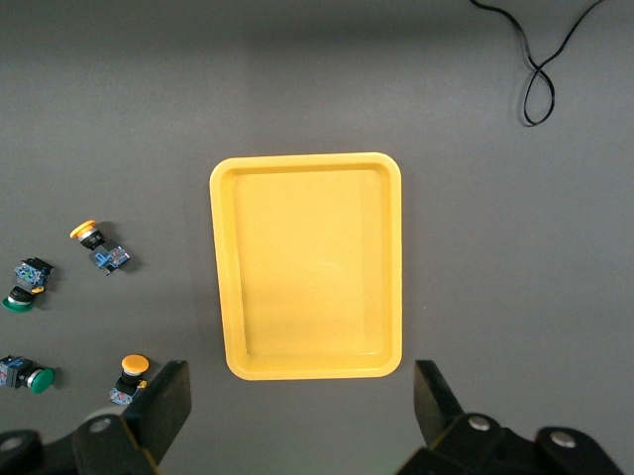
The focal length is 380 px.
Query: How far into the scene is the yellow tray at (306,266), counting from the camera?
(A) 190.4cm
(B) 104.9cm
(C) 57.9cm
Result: (C) 57.9cm
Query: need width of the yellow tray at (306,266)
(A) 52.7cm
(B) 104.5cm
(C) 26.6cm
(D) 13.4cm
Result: (C) 26.6cm
